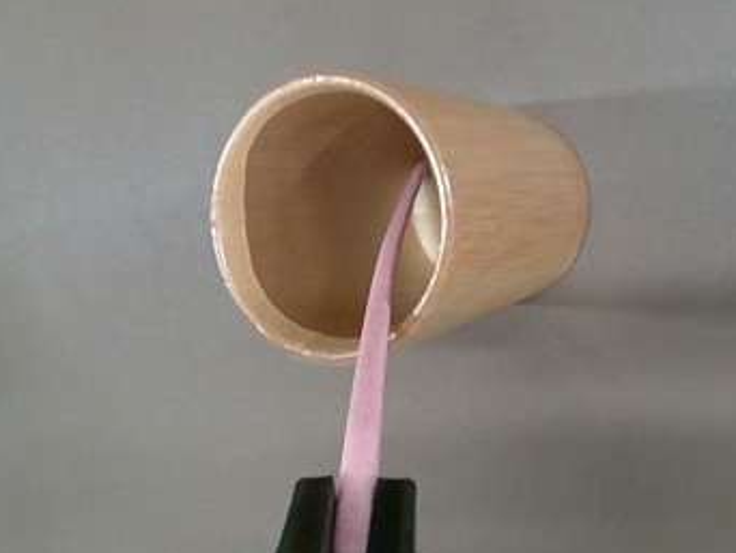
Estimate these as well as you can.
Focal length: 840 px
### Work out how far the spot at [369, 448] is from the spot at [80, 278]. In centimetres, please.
33.4 cm

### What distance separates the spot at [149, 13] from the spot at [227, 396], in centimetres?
19.6 cm

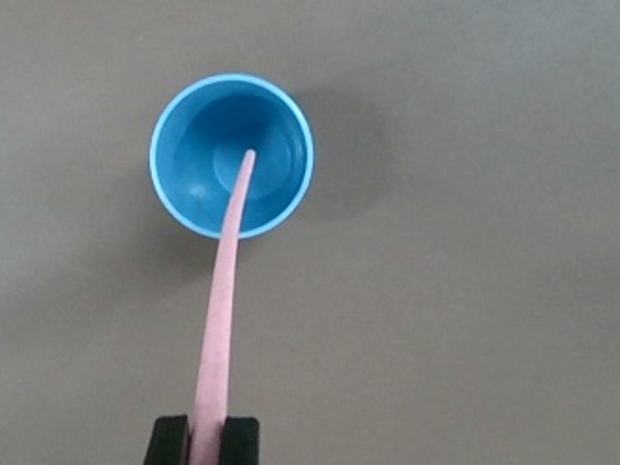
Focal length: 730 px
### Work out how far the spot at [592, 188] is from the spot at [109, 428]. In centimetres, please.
33.4 cm

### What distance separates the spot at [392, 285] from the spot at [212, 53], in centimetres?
18.0 cm

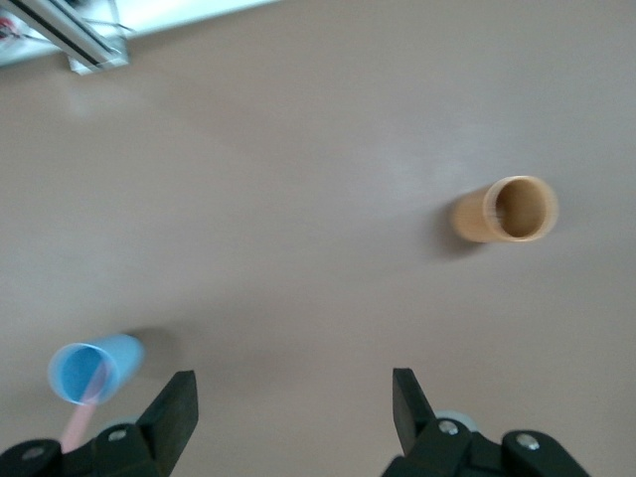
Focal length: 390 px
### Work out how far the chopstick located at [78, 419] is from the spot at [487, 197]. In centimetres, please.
68.4 cm

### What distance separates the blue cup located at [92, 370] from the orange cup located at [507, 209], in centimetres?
64.2 cm

